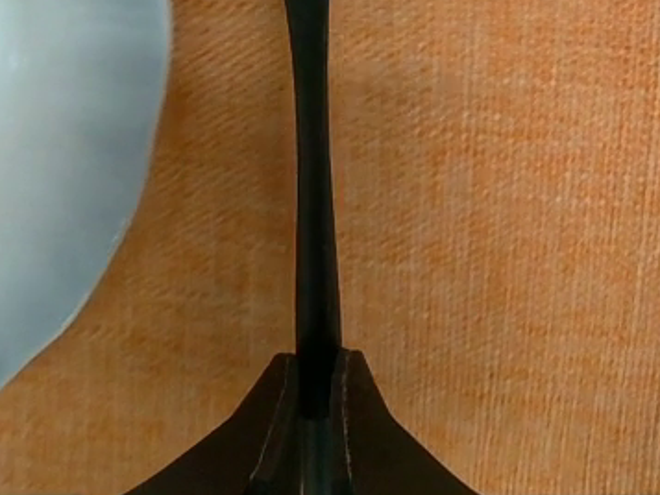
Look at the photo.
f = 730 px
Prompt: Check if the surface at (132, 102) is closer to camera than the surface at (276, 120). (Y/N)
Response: Y

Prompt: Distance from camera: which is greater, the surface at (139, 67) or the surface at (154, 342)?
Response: The surface at (154, 342)

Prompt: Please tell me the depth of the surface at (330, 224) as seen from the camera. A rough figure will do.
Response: 5 inches

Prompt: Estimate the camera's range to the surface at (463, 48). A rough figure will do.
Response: 6 inches

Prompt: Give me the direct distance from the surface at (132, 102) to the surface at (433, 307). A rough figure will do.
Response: 3 inches

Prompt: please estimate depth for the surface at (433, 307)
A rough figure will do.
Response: 6 inches

